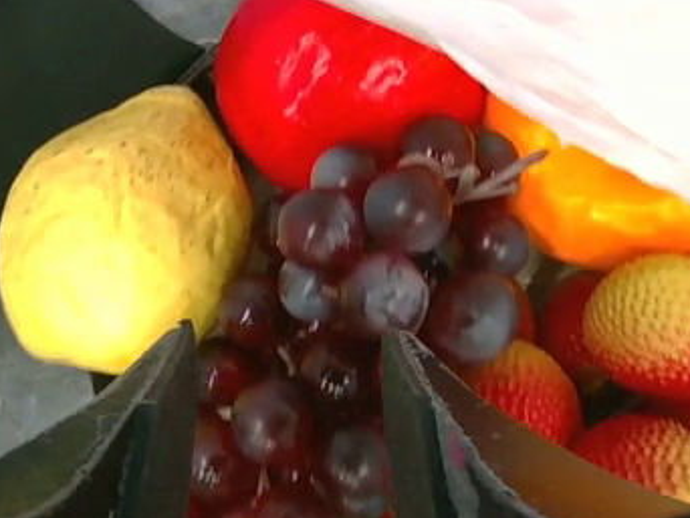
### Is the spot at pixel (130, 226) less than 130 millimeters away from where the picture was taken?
no

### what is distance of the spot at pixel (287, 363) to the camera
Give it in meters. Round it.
Depth: 0.20 meters.

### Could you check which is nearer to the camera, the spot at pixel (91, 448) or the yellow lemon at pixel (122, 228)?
The spot at pixel (91, 448) is the nearer one.

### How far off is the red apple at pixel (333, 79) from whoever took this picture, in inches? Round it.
Looks like 8 inches.

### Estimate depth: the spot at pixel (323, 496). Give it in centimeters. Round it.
Around 19 centimeters.

